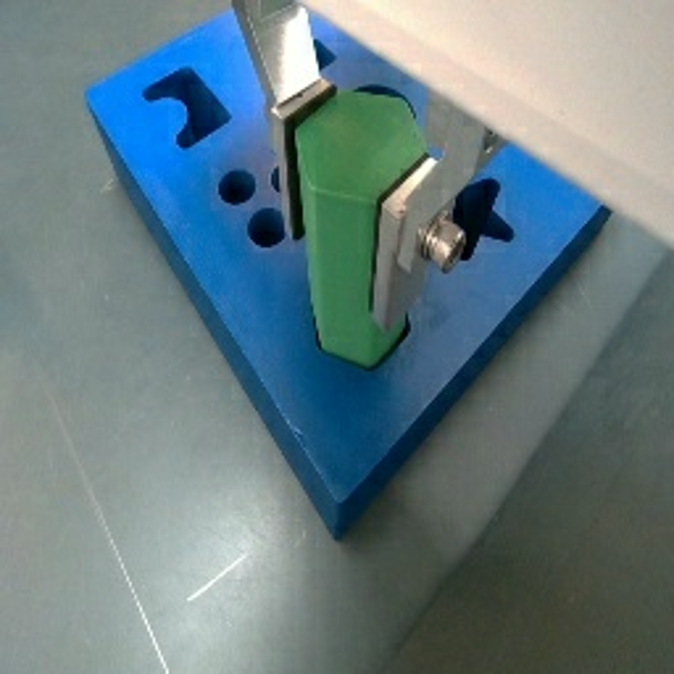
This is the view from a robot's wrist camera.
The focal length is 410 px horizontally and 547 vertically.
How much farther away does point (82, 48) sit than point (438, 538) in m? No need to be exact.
Approximately 0.15 m.

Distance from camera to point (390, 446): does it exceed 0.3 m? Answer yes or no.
No.

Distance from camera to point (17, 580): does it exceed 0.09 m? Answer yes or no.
Yes.

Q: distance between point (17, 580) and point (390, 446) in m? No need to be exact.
Approximately 0.18 m.

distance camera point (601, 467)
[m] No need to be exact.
Approximately 0.19 m.

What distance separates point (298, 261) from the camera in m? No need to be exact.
Approximately 0.20 m.

